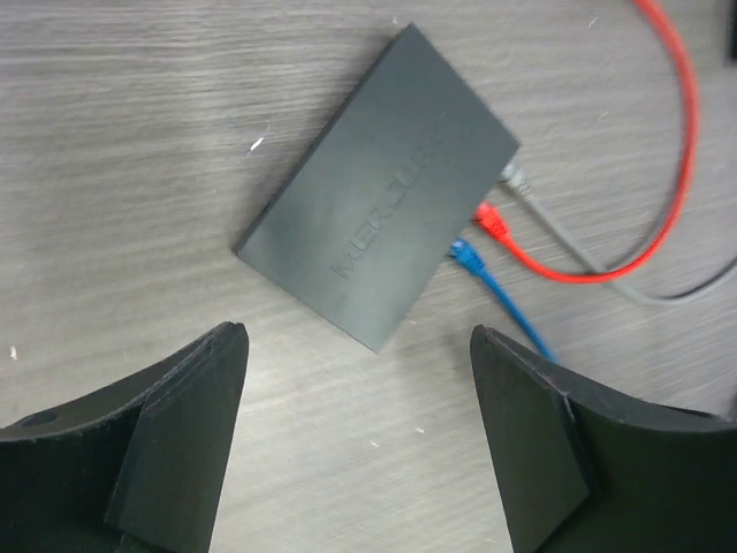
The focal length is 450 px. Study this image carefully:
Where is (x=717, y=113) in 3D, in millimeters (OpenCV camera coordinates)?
(296, -140, 380)

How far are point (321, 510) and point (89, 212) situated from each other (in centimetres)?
22.6

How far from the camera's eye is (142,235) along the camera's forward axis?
0.765 feet

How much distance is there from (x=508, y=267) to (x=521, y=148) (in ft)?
0.27

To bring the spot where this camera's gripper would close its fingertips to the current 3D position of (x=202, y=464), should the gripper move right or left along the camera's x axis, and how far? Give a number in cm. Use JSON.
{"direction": "left", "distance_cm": 3.6}

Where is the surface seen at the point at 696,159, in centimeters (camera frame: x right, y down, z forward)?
(27.6, -10.1, 37.7)

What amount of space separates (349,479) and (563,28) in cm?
34.1

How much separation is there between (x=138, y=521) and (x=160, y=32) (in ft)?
0.75

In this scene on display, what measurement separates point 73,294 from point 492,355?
0.686 feet

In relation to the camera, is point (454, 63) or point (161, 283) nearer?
point (161, 283)

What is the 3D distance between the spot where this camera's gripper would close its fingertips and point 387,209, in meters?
0.12

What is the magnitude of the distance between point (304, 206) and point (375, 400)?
0.14m

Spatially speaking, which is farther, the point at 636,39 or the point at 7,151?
the point at 636,39

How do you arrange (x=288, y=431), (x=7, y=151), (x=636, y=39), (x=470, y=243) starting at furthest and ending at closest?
(x=636, y=39) → (x=470, y=243) → (x=288, y=431) → (x=7, y=151)

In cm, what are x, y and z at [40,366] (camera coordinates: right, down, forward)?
(-16.5, 4.4, 22.5)

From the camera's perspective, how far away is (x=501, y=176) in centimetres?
29.3

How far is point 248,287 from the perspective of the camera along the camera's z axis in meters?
0.26

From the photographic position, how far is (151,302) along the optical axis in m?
0.24

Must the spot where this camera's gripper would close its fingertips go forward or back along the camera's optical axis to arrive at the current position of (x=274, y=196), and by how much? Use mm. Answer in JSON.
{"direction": "forward", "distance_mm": 92}

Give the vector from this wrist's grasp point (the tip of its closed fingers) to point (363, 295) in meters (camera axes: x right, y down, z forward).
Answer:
(0.000, -0.009, 0.107)

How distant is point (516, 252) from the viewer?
12.08 inches

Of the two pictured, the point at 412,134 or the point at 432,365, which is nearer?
the point at 412,134

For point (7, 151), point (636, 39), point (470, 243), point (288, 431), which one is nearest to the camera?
point (7, 151)

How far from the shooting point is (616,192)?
13.78 inches

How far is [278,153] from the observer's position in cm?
25.2

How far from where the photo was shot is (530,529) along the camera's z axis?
0.10m

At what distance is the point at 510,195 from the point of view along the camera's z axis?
31.4cm
